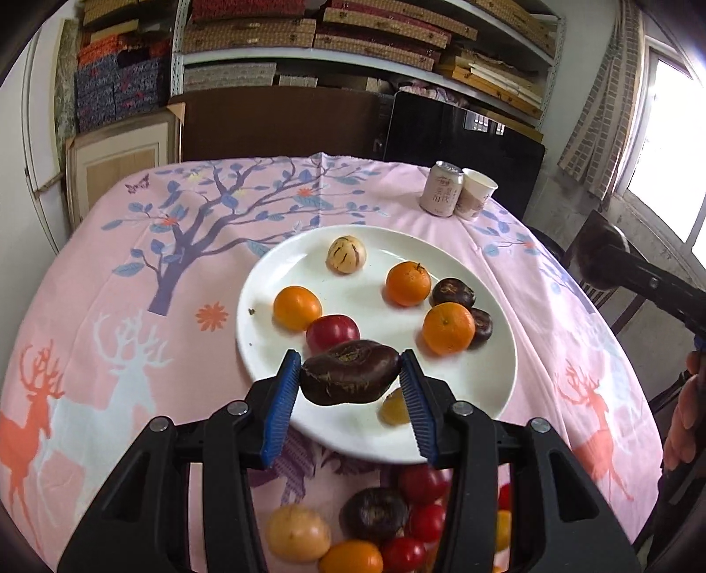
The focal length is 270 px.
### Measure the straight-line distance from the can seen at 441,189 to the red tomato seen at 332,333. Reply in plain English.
My estimate is 13.9 inches.

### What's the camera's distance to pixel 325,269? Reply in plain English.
11.5 inches.

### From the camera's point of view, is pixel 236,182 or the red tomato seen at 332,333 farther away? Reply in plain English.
Pixel 236,182 lies farther out.

